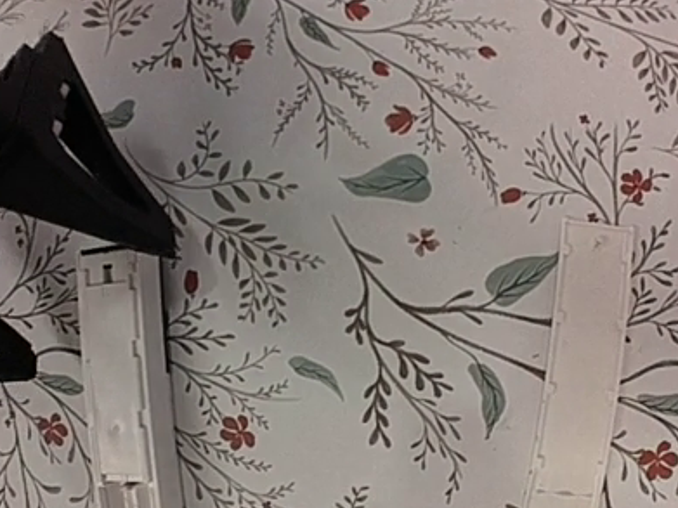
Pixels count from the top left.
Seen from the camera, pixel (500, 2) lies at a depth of 0.230 m.
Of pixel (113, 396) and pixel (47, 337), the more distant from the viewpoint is pixel (47, 337).
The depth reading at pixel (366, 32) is 0.237 m.
